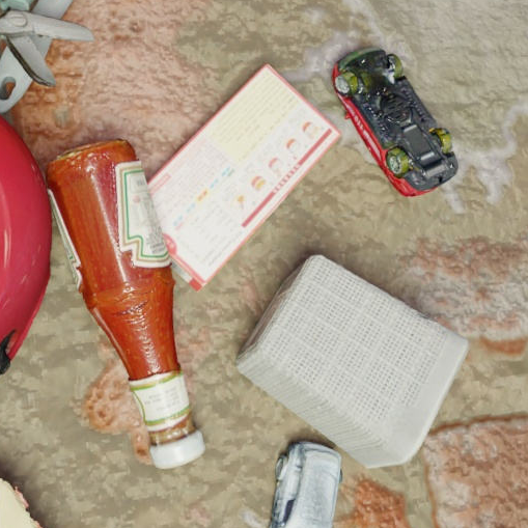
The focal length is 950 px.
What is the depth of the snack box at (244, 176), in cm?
66.8
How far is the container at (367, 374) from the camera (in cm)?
61.7
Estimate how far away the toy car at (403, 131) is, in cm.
70.1
